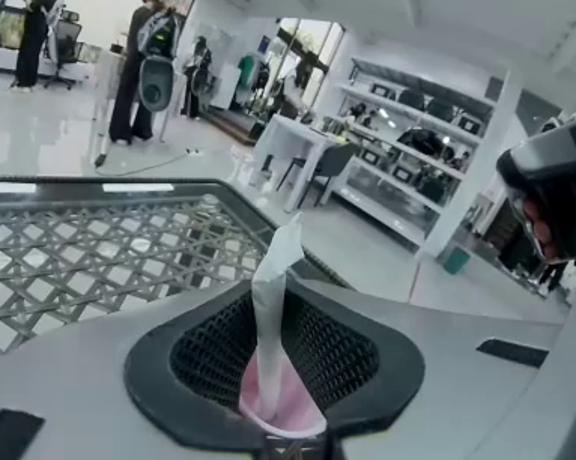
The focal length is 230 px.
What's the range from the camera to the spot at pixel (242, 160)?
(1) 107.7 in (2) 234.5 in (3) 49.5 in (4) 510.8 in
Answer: (1)
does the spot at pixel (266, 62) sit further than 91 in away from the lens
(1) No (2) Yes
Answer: (2)
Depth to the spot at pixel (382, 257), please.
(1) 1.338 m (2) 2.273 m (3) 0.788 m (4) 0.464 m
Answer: (2)
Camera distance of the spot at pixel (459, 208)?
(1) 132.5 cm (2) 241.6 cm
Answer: (2)
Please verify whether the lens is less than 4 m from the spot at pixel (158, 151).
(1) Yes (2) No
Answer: (1)
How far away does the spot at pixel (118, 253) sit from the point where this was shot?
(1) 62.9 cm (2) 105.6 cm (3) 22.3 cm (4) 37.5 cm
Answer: (3)
